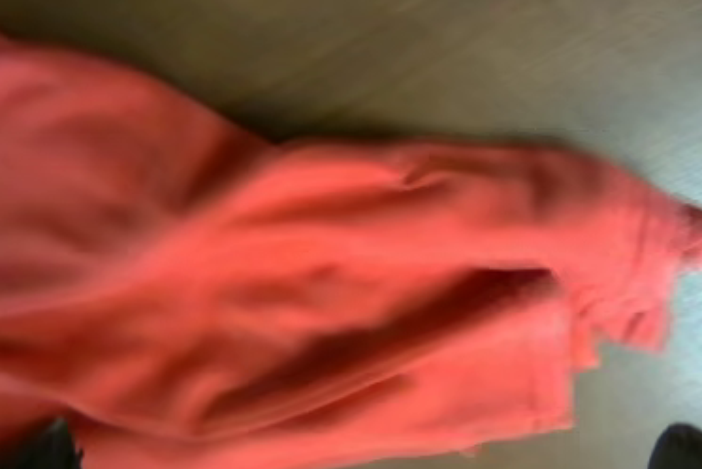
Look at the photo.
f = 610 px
Left or right: which way must the jaws travel to line up with the cloth at (x=290, y=311)?
Left
tcp to the cloth at (x=290, y=311) along the approach axis, how far
Use m.
0.152 meters
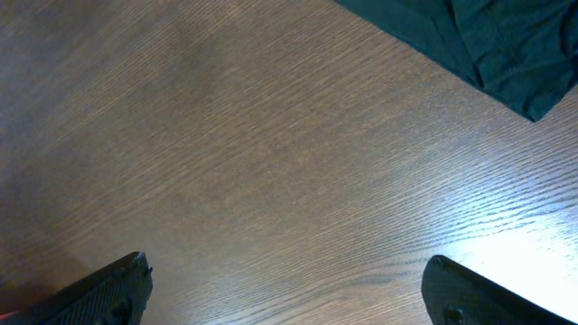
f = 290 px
Left or right: which way must the jaws travel to line up with the dark garment at (x=502, y=41)?
Right
tcp to the dark garment at (x=502, y=41) along the approach axis, how far
Use m.
0.171 meters
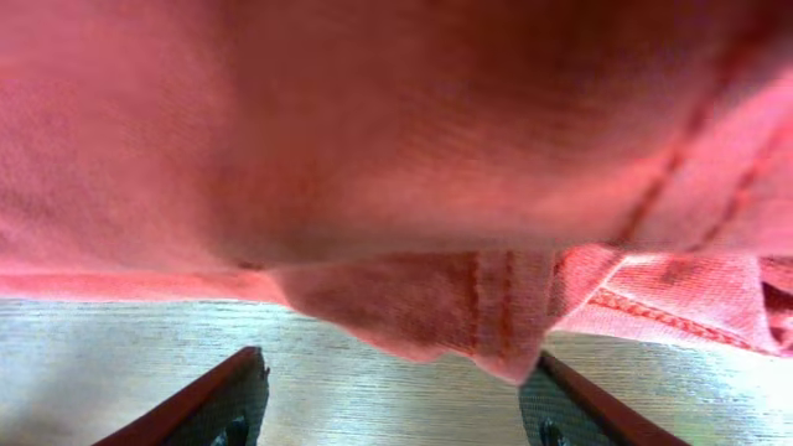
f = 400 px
Left or right: which way must the jaws travel to line up with the stitched hem at (x=607, y=299)?
Right
